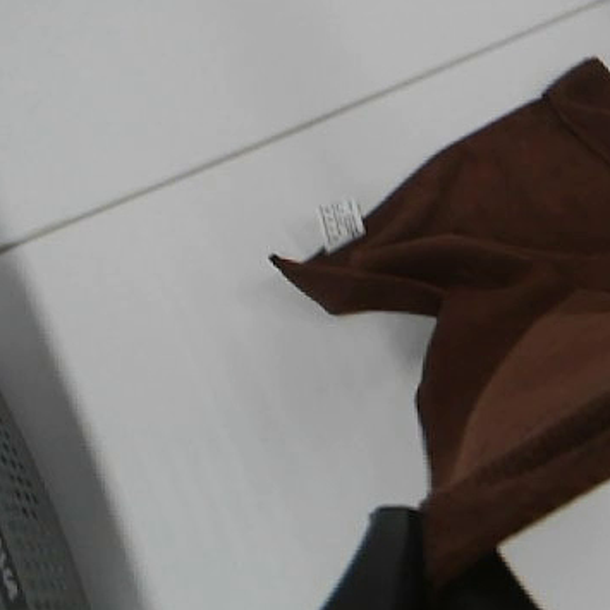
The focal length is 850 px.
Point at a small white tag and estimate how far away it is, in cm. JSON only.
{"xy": [339, 224], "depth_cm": 53.6}
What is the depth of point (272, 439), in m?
0.50
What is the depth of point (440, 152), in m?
0.55
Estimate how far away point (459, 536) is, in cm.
10.4
